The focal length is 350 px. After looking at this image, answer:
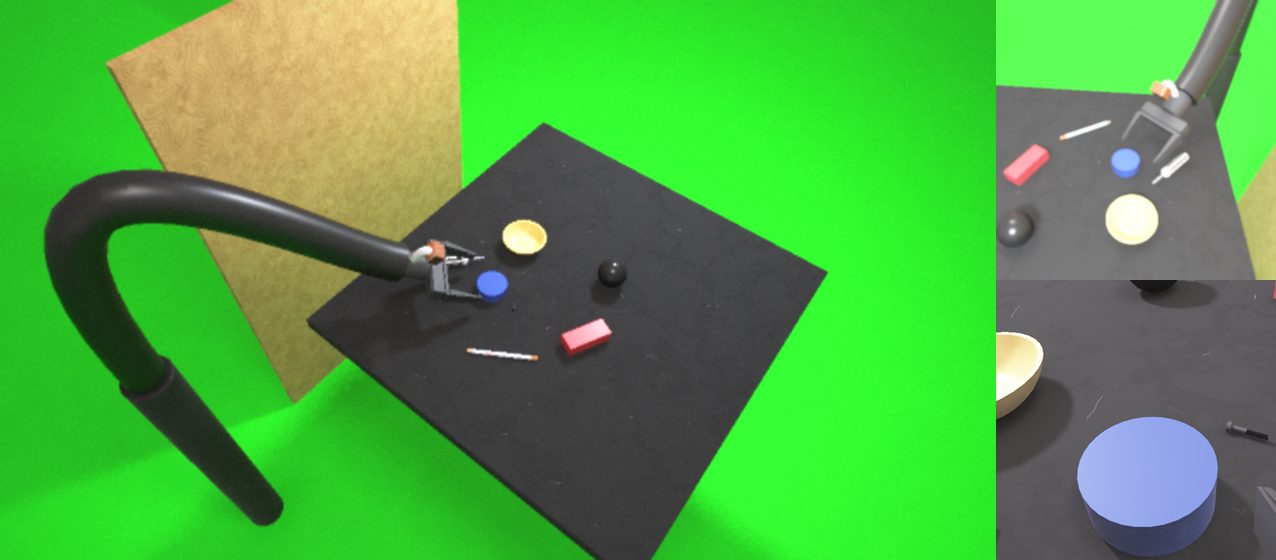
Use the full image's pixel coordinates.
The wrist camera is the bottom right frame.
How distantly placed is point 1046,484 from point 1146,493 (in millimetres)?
62

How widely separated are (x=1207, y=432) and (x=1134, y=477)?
62 millimetres

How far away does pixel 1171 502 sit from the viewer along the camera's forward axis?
0.129 meters

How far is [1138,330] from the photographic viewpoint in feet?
0.910

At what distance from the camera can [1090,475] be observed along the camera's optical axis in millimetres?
143

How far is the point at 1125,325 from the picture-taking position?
0.940 ft

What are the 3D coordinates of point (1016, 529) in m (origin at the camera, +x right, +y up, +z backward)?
(-0.053, -0.049, -0.155)

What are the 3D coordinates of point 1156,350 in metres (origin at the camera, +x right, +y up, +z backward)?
(0.015, 0.051, -0.253)

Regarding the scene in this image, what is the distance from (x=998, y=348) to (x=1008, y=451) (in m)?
0.089

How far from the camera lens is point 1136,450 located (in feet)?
0.495

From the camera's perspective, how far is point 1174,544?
13.5 cm

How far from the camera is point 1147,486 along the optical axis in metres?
0.136

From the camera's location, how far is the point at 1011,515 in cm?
16.1
